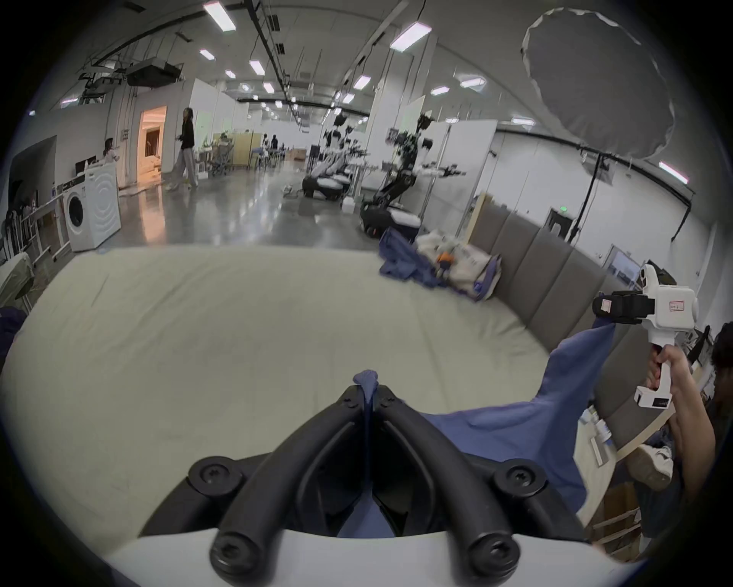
I'd like the distance from the camera to point [204, 148].
Answer:
3.84 metres
Distance of point [469, 171] from the lens?
Answer:
2.18 metres
So how far away from us is point [442, 318] in this picture?
Answer:
0.61 metres
Please report the distance between the lens and point [292, 316].
Answer:
0.48 metres
8 metres: is point [370, 120] farther than that from the camera?
Answer:
no
